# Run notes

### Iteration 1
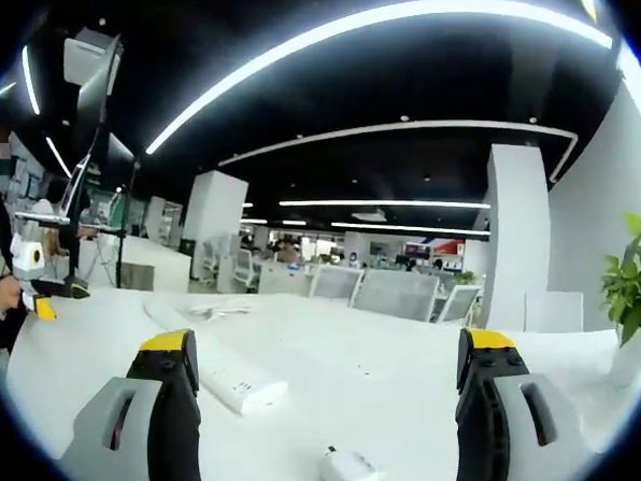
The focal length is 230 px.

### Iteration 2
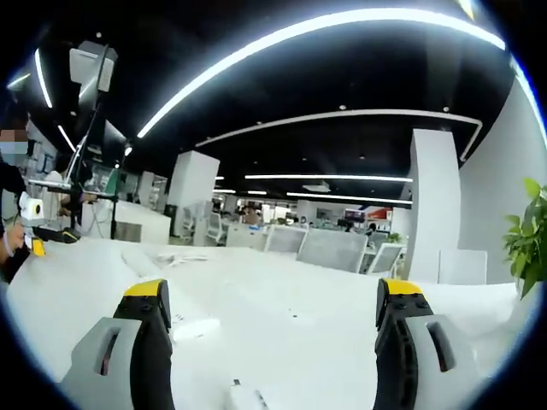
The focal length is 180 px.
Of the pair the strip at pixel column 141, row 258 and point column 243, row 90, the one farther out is point column 243, row 90.
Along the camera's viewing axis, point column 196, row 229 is 3.92 meters out.
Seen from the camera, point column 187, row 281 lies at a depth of 0.42 meters.
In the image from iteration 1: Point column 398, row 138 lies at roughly 2.75 meters from the camera.
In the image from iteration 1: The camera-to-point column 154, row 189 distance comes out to 4.80 meters.
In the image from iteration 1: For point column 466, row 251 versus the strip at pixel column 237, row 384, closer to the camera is the strip at pixel column 237, row 384.
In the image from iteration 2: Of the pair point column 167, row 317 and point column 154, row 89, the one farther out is point column 154, row 89.
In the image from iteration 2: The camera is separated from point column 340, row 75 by 1.70 meters.
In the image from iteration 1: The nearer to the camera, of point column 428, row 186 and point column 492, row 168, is point column 492, row 168.
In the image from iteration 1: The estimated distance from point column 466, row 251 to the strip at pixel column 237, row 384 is 5.19 meters.
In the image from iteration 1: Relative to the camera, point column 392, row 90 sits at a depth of 1.95 meters.
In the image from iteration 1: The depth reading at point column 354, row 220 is 4.98 meters.
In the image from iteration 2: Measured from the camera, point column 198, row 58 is 1.65 meters away.
